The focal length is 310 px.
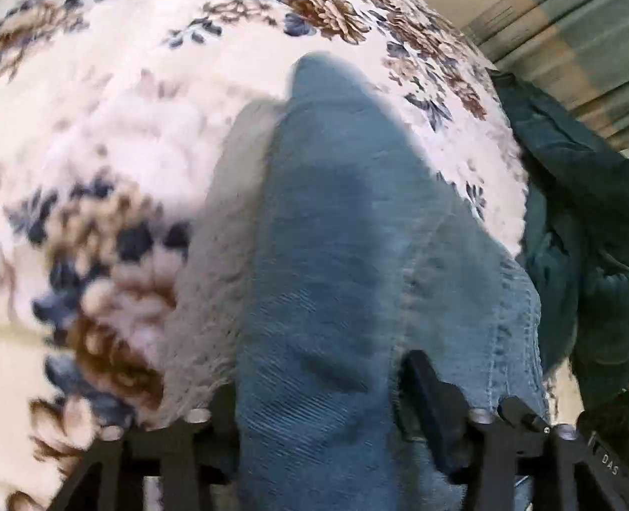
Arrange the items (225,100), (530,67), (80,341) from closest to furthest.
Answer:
(80,341) → (225,100) → (530,67)

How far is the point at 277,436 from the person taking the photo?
77 mm

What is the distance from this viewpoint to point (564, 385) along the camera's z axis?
0.401 meters

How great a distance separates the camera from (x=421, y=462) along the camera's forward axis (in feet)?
0.260

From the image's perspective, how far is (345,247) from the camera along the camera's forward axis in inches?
4.25

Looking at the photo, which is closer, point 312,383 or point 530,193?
point 312,383

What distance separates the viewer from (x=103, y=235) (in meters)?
0.143

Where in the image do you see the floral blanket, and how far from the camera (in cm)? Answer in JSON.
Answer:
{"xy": [108, 112], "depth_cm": 16.1}

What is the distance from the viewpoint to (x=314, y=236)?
0.110 metres

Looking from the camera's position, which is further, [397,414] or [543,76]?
[543,76]

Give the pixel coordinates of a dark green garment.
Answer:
(602, 247)

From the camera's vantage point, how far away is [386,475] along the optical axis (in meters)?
0.076

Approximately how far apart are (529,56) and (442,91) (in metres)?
0.813

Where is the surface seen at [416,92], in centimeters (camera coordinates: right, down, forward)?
(14.1, -23.5, 37.5)

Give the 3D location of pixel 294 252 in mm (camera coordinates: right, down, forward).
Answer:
(-7, -1, 106)

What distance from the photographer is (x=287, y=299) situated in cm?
9.9

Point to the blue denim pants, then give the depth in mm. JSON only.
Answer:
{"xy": [332, 287], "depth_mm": 101}

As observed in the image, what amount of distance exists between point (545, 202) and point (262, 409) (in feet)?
2.149

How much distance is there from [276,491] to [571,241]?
1.961ft

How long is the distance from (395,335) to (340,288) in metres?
0.025
